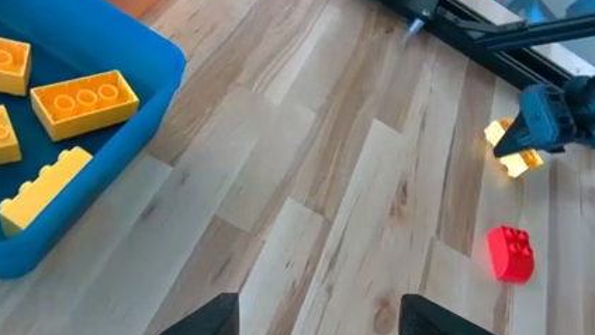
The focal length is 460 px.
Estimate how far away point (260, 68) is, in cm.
42.9
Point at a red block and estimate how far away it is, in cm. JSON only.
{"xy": [509, 239], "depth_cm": 41.5}
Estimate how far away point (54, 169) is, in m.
0.278
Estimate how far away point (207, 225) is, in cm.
33.3
